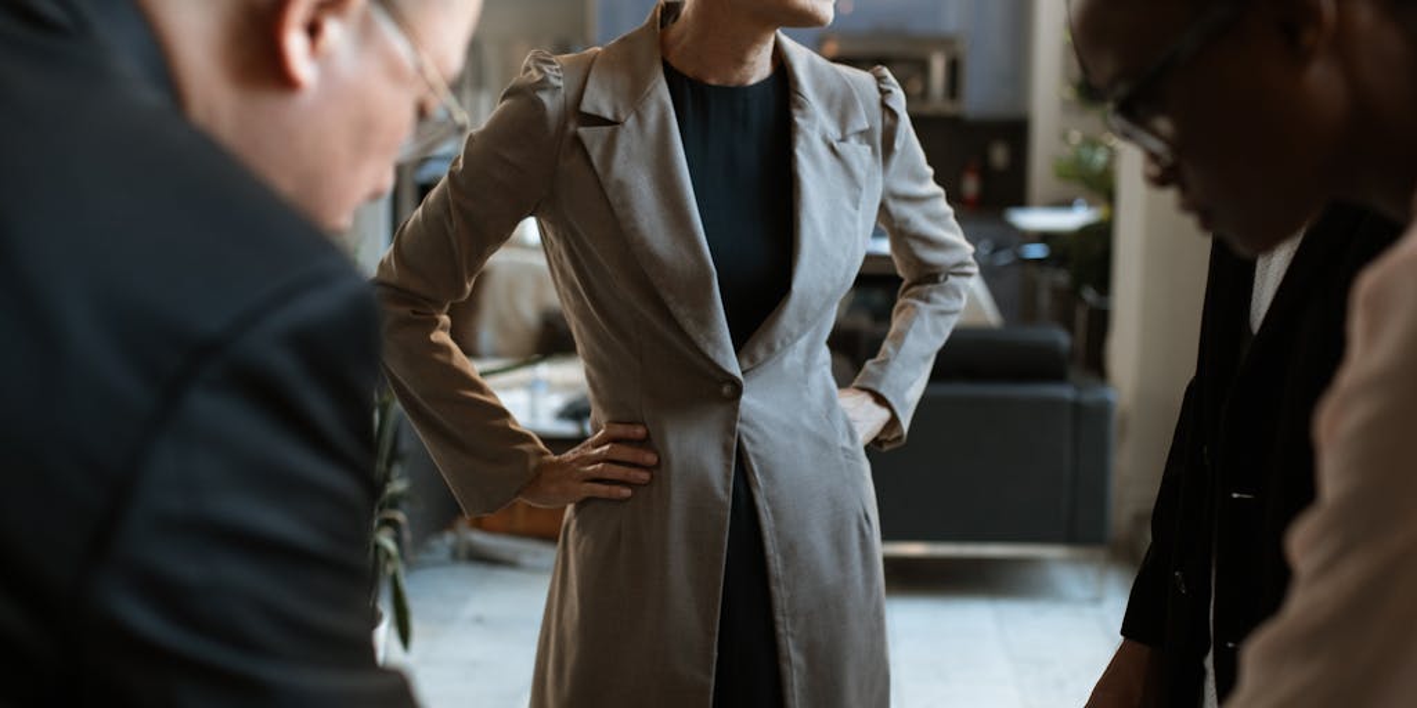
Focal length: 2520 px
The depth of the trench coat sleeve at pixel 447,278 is 280 cm.
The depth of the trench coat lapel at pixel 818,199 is 279 cm.
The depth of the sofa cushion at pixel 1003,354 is 495 cm.
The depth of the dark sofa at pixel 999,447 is 495 cm.
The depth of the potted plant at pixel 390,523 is 406 cm.
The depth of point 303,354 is 198 cm.
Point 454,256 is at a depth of 279 cm.
